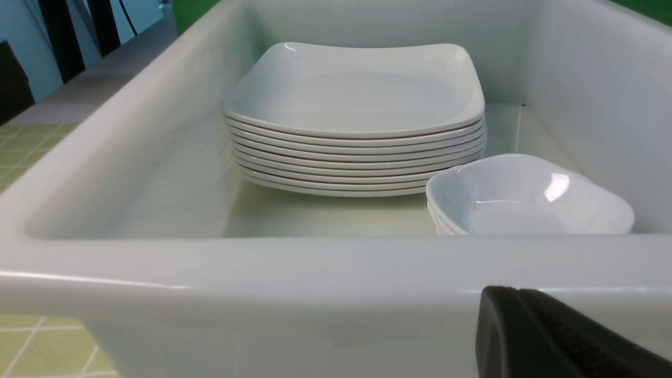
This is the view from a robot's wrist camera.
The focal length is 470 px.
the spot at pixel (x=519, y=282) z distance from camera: 5.3in.
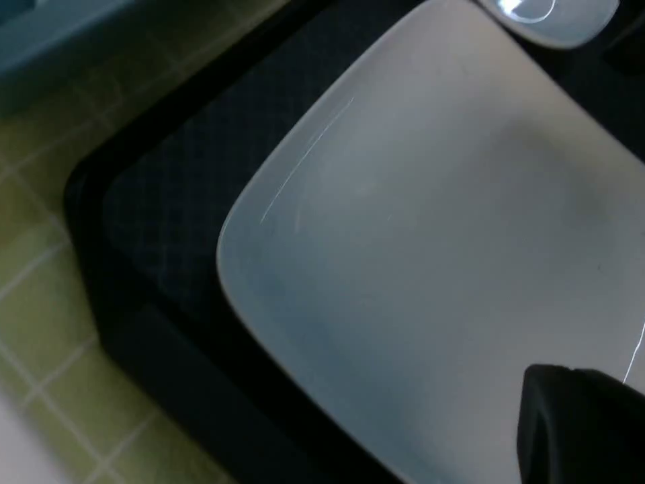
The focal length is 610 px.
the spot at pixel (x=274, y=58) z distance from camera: 13.0in.
